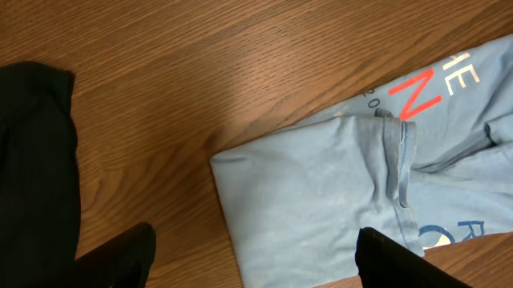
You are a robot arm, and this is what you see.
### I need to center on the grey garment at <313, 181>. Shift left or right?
Right, that's it.

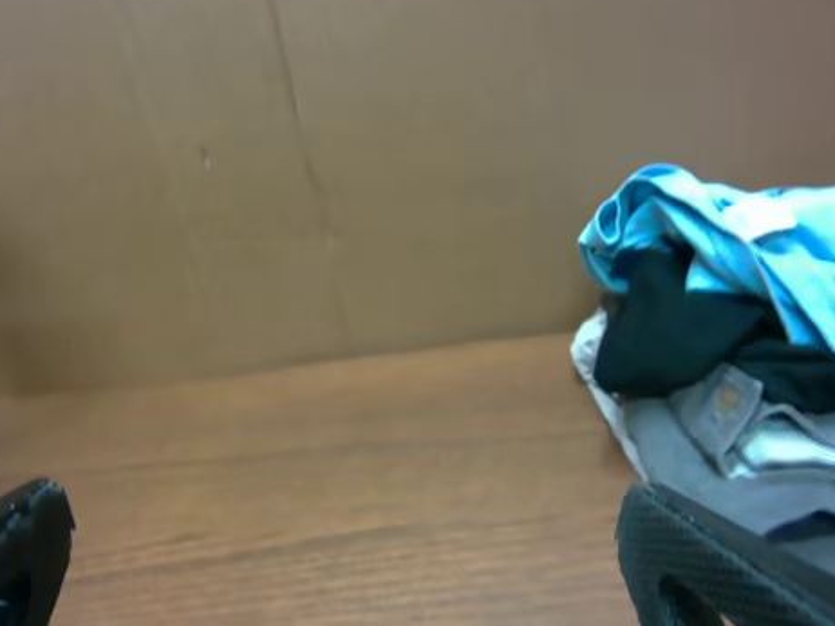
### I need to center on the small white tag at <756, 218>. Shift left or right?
Right, that's it.

